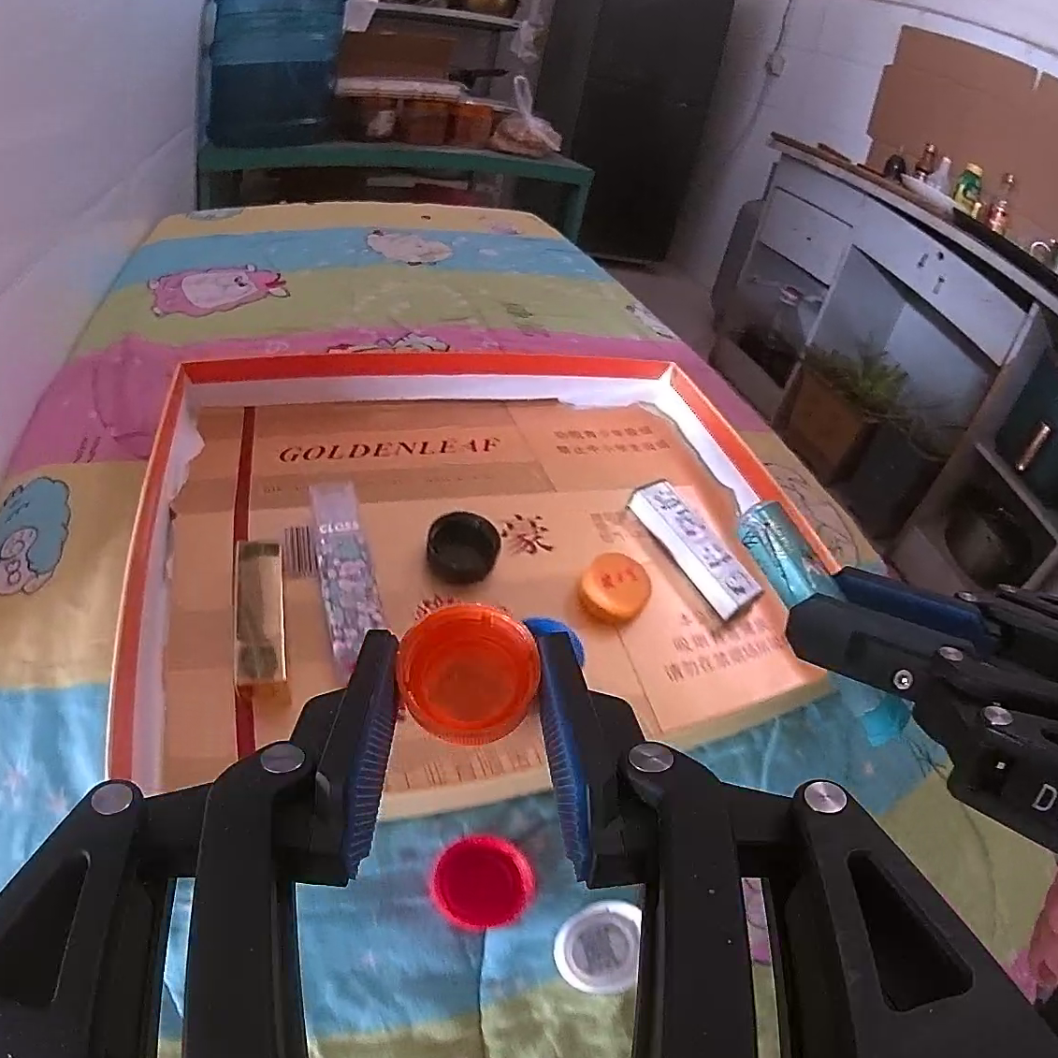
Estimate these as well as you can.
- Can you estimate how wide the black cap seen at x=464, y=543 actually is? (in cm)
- It measures about 3.0 centimetres.
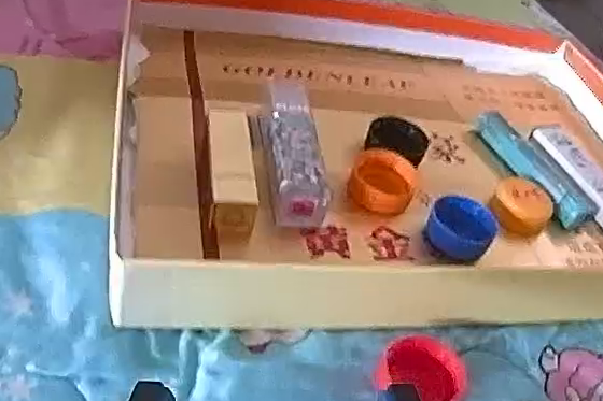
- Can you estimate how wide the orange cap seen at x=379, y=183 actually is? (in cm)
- It measures about 3.0 centimetres.
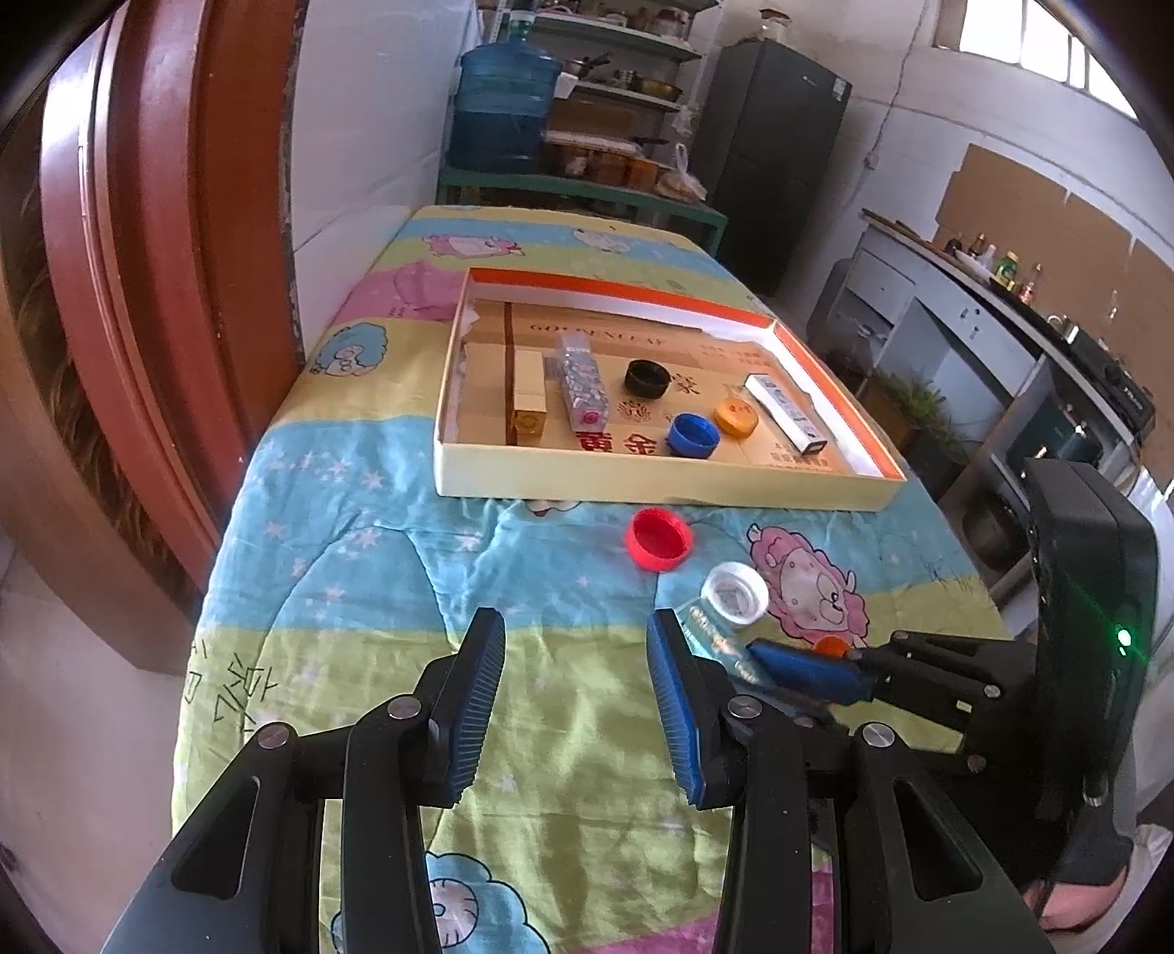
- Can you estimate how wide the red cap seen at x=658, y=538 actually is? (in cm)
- It measures about 3.1 centimetres.
